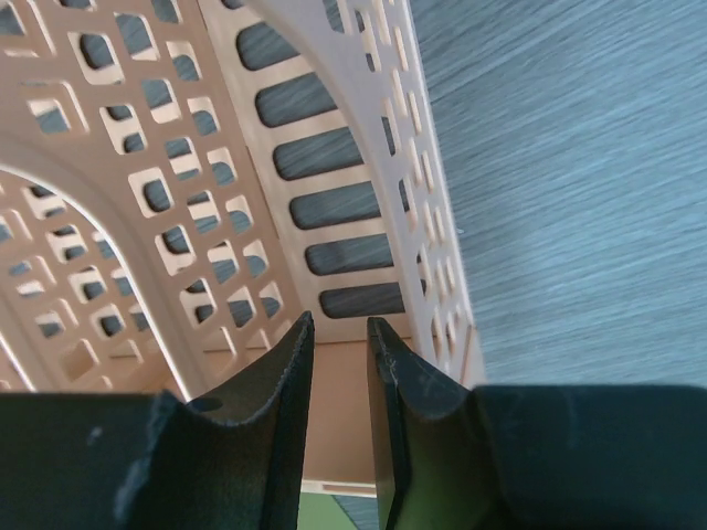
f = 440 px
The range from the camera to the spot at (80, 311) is 208 mm.
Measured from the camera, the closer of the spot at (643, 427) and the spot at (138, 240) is the spot at (643, 427).
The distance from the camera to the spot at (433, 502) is 56 mm.
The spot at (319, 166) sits 189 mm from the camera.
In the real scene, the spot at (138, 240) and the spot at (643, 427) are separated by 129 mm, point to point.
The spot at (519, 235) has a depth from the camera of 175 mm.
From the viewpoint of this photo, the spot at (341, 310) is 216 mm away.
